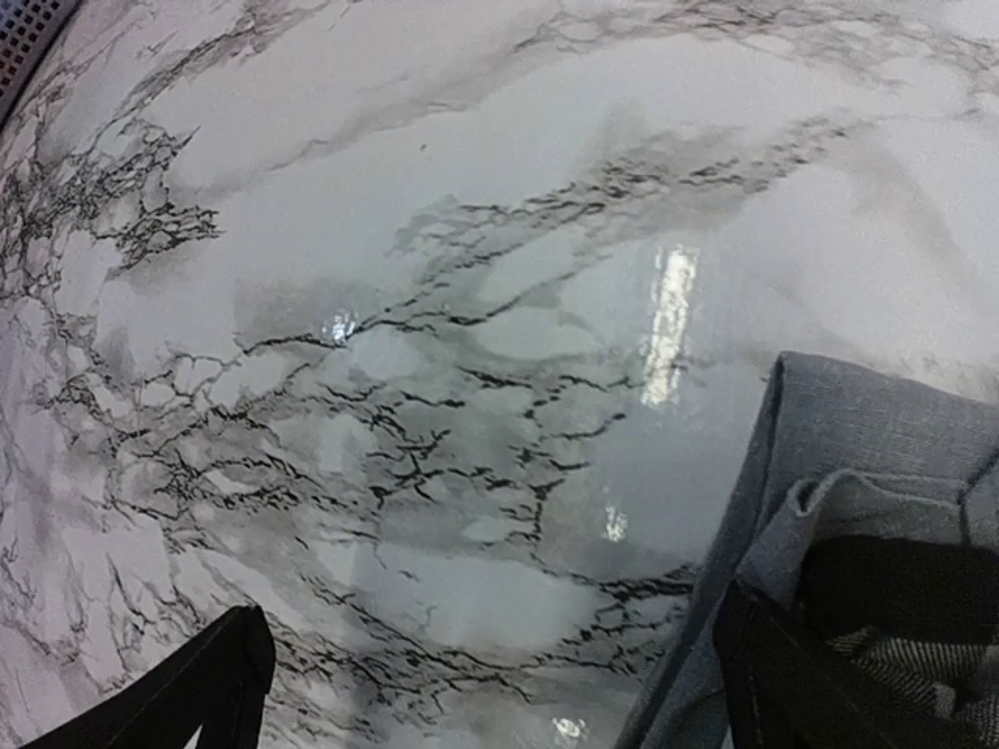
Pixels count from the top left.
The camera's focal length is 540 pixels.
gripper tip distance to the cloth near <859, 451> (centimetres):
8.4
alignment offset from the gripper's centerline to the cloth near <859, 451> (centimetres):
7.7 to the right, 3.2 up
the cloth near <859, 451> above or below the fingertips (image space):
above
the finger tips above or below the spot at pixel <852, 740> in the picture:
above
